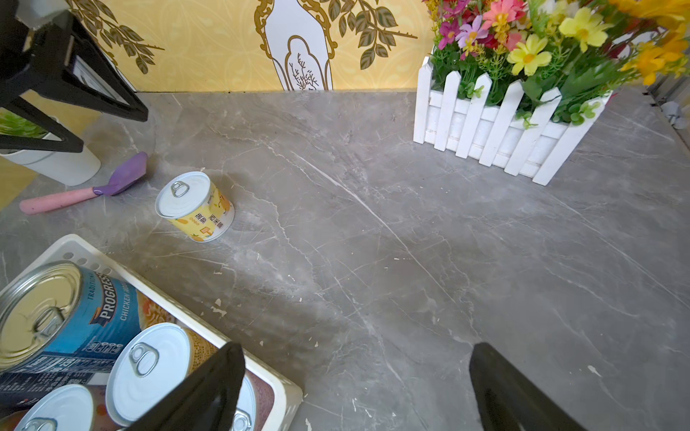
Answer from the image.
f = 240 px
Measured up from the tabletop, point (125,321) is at 6.7 cm.
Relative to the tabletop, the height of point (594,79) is 14.4 cm.
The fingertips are 18.8 cm off the tabletop.
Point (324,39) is 8.2 cm above the tabletop.
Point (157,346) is 6.4 cm above the tabletop.
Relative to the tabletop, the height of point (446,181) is 0.0 cm.
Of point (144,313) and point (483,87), point (483,87) is higher.
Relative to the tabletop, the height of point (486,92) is 10.7 cm.
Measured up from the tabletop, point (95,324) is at 9.2 cm.
